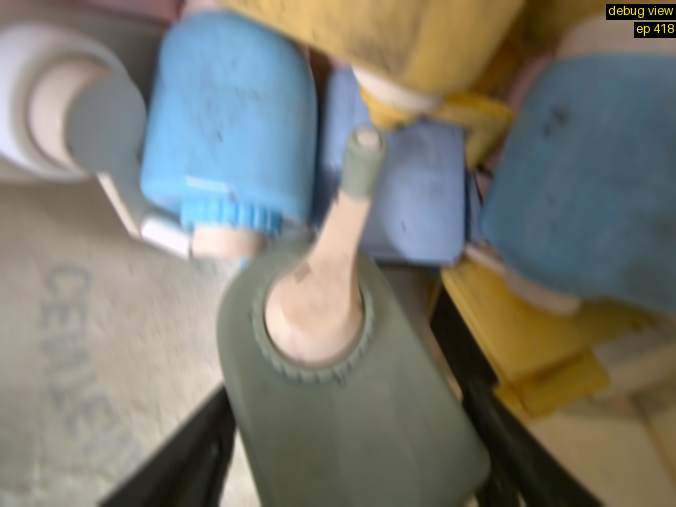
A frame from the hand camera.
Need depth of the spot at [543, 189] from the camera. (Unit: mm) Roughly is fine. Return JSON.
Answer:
{"value_mm": 82}
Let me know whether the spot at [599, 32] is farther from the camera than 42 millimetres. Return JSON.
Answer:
{"value": true}
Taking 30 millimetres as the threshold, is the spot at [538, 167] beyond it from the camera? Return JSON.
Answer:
{"value": true}
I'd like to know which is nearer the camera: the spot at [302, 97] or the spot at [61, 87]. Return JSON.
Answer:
{"value": "spot at [61, 87]"}
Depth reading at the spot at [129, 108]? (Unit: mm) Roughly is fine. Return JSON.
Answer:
{"value_mm": 81}
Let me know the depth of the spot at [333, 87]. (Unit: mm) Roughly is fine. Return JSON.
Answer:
{"value_mm": 111}
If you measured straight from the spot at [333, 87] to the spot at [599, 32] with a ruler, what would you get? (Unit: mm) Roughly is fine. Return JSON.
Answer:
{"value_mm": 82}
